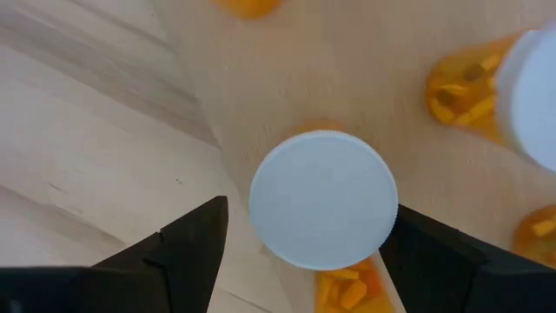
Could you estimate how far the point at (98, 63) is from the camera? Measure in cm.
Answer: 20.1
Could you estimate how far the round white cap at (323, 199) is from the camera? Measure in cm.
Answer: 8.0
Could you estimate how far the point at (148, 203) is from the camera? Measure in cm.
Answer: 22.3
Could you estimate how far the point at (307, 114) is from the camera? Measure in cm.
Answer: 14.6
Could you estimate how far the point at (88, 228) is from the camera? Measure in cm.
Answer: 23.7
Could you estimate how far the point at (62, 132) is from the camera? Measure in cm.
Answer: 21.8
